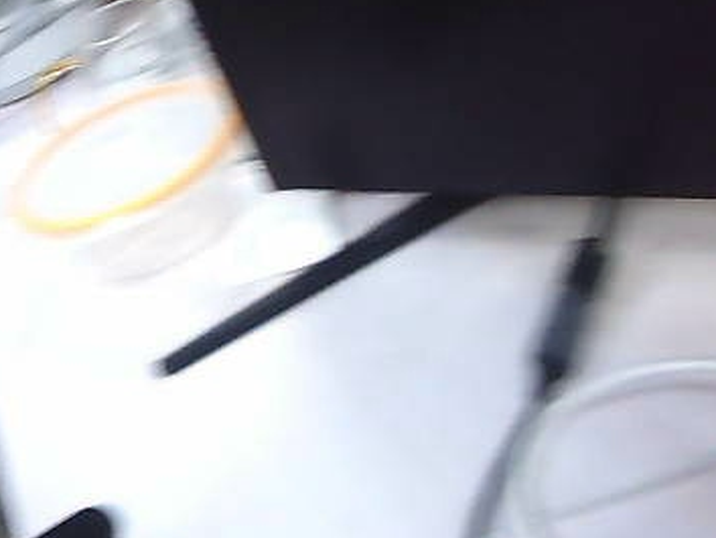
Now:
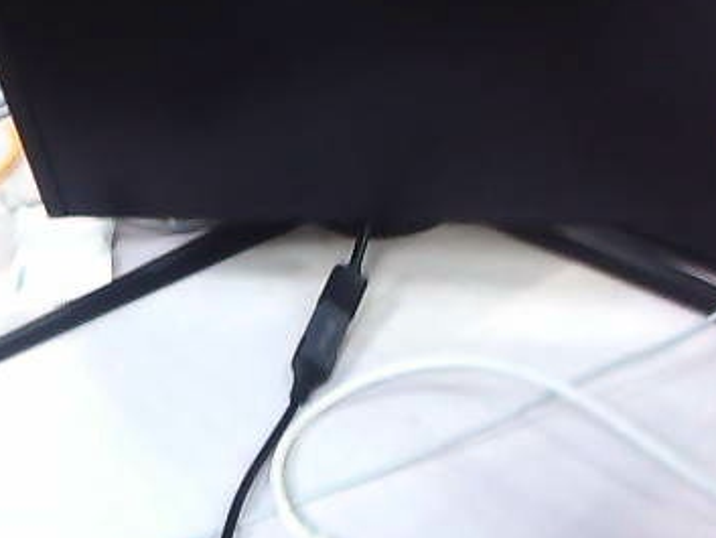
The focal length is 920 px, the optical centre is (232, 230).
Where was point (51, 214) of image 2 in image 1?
[268, 188]
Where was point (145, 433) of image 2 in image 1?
[381, 428]
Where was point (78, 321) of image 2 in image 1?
[305, 296]
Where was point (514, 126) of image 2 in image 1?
out of view
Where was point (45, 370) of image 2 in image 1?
[278, 351]
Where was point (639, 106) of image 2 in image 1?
out of view
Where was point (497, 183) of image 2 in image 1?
out of view
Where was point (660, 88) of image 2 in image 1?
out of view
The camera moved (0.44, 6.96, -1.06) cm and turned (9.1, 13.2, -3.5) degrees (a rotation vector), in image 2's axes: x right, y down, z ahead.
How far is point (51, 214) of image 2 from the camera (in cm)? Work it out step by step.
Match in image 1: (268, 188)
Lens distortion: small
Without the rotation = (268, 188) rotated by (-9.1, -13.2, 3.5) degrees = (51, 331)
Shift in y = 331 − 214 = 117 px
Pixels from centre = 331 − 230 = 101 px
Depth = (focal length × move down − pixels from centre × move ahead) ÷ shift = (920 × 6.96 − 101 × (-1.06)) ÷ 117 = (6403.2 − (-107.06)) ÷ 117 = 6510.26 ÷ 117 = 55.6 cm
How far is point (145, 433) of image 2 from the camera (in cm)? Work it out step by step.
Match in image 1: (381, 428)
Lens distortion: small
Without the rotation = (381, 428) rotated by (-9.1, -13.2, 3.5) degrees = (152, 588)
Shift in y = 588 − 433 = 155 px
Pixels from centre = 588 − 230 = 358 px
Depth = (focal length × move down − pixels from centre × move ahead) ÷ shift = (920 × 6.96 − 358 × (-1.06)) ÷ 155 = (6403.2 − (-379.48)) ÷ 155 = 6782.68 ÷ 155 = 43.8 cm
